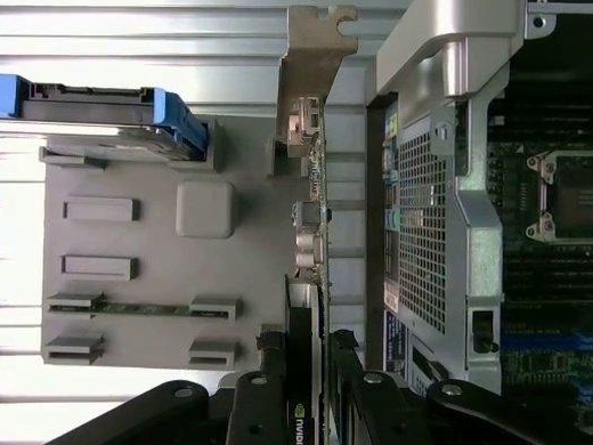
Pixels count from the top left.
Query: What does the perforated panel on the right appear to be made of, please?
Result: It appears to be made of silvery metal.
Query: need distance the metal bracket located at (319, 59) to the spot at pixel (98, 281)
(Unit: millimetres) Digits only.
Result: 290
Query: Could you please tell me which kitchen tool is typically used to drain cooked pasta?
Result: A colander
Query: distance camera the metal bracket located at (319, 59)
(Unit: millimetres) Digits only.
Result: 138
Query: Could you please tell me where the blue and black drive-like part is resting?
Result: It is sitting in a slot at the upper left of the grey tray.
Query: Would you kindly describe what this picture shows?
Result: A black gripper holds a graphics card edge-on above a grey parts tray, beside an open computer chassis with a circuit board.
